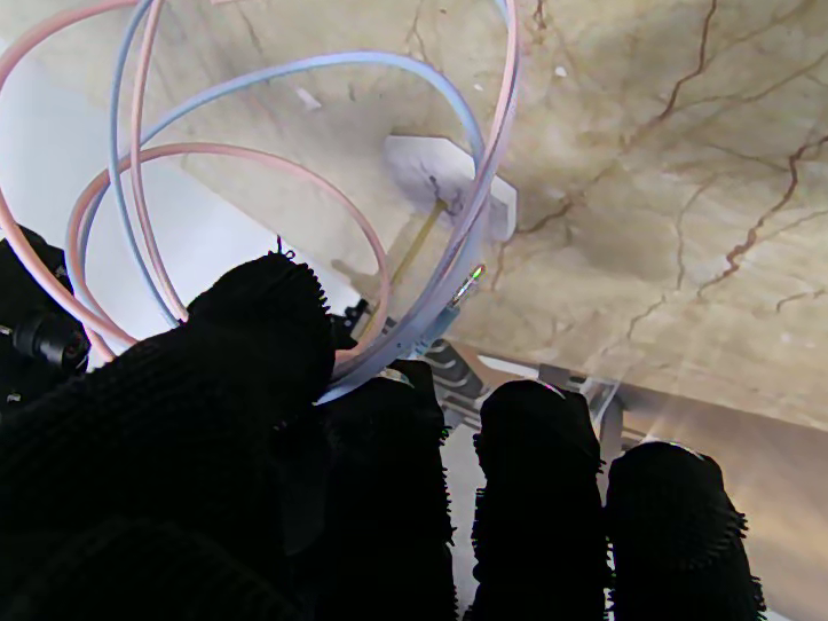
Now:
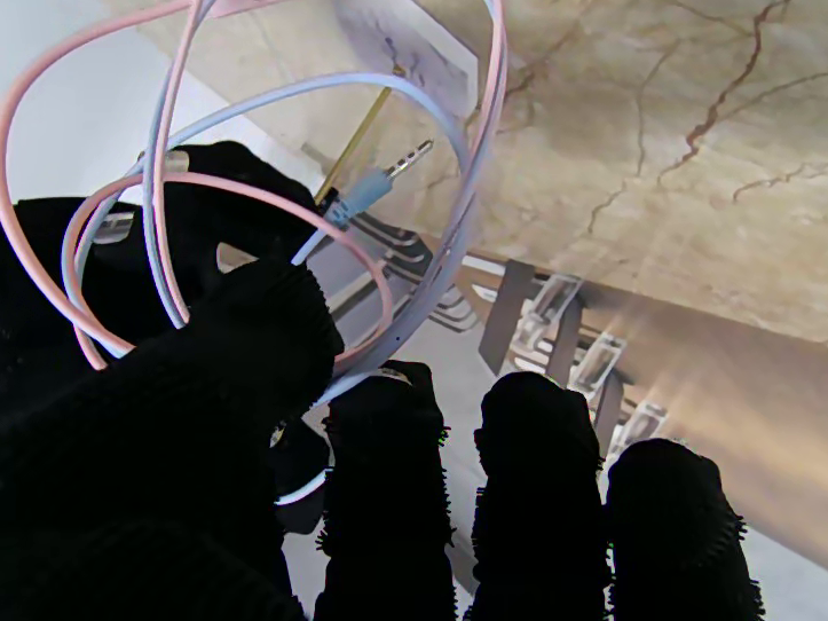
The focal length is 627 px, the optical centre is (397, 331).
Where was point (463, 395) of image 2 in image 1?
hidden
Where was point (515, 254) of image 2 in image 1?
[548, 358]
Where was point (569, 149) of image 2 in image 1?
[607, 266]
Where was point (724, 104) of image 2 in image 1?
[763, 228]
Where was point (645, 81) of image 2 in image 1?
[683, 209]
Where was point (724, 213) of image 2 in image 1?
[767, 322]
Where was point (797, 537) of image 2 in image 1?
out of view
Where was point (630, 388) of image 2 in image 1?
hidden
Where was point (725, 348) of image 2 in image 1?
[777, 449]
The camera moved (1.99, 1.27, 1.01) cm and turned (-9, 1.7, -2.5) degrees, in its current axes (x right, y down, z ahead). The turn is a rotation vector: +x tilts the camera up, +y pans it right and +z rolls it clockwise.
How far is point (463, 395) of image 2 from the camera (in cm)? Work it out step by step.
In image 1: hidden, so can't triangulate
Estimated depth ≈ 71.6 cm
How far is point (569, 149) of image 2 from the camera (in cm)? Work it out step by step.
In image 1: (607, 266)
Lens distortion: small
Corrected for the turn = (607, 266) rotated by (9, -1.7, 2.5) degrees = (597, 174)
Disparity in x = 597 − 569 = 28 px
Pixels from centre = 597 − 397 = 200 px
Depth = (focal length × move right − pixels from centre × move ahead) / disparity = (627 × 1.99 − 200 × 1.01) / 28 = (1247.73 − 202) / 28 = 1045.73 / 28 = 37.3 cm
